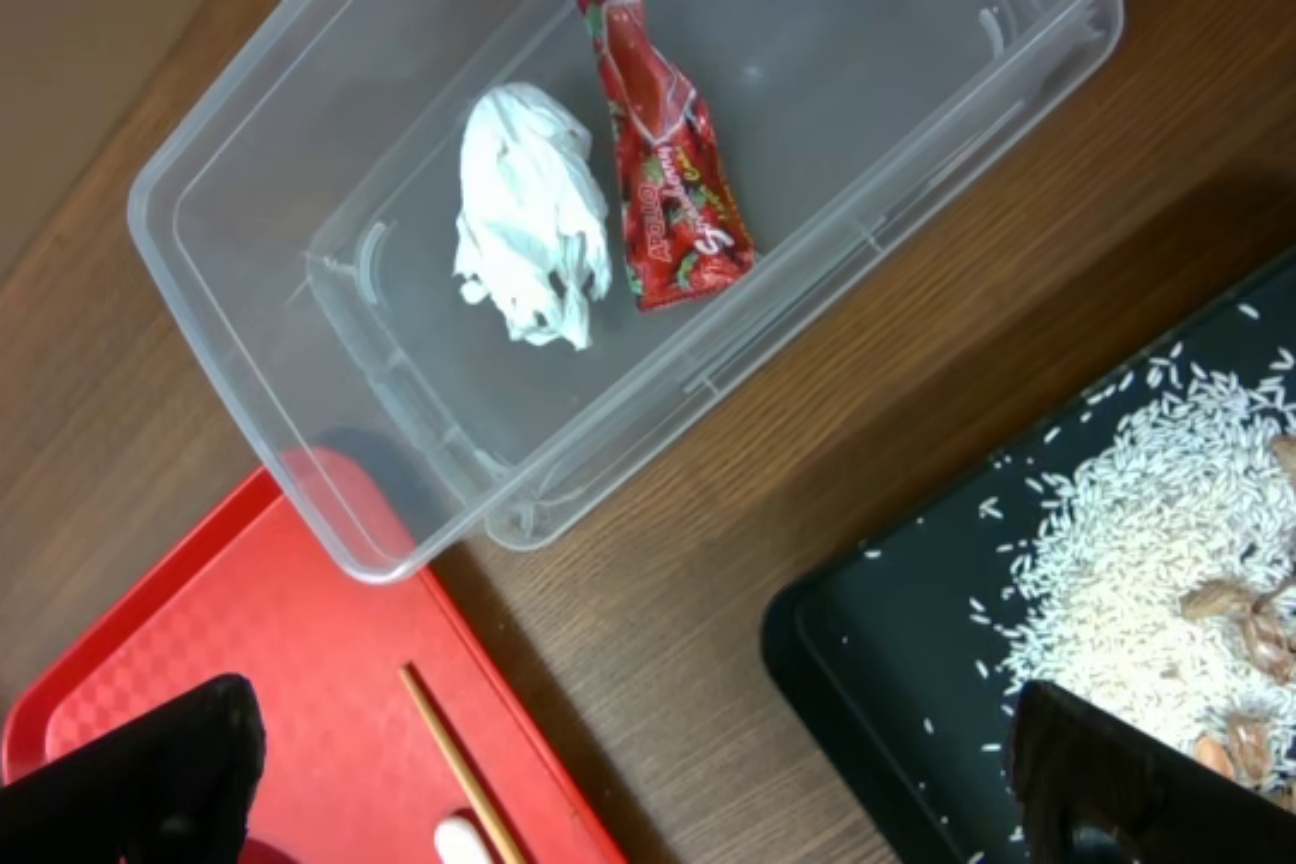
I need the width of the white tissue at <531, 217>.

Somewhere near 59 mm.

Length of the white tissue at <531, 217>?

Approximately 100 mm.

